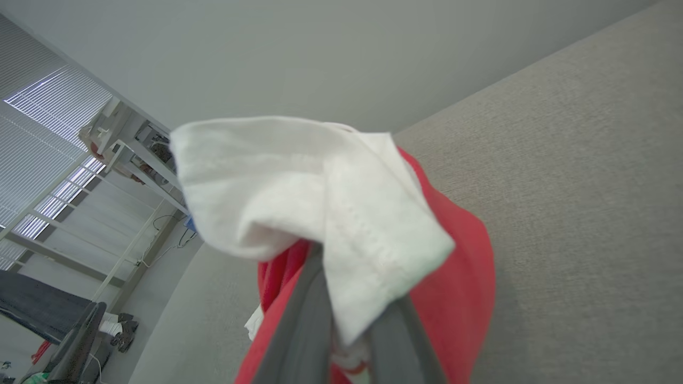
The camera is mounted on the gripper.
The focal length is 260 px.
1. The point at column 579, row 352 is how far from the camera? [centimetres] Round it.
about 13 cm
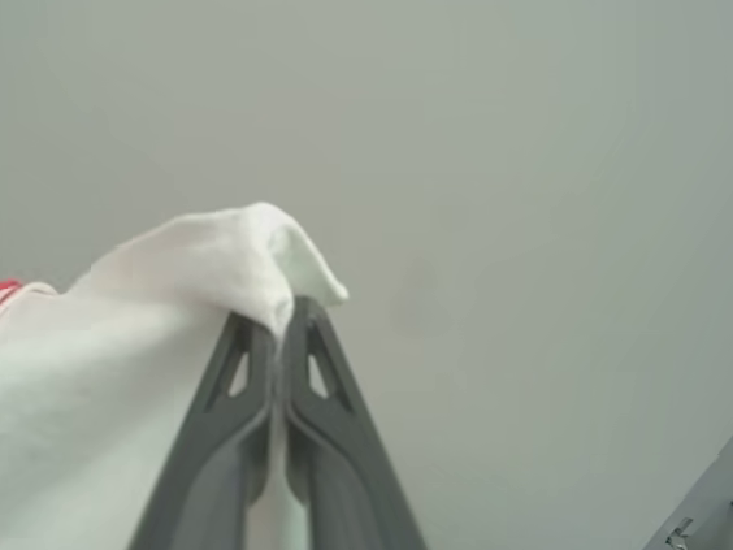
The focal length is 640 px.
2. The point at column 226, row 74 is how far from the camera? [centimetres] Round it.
about 46 cm
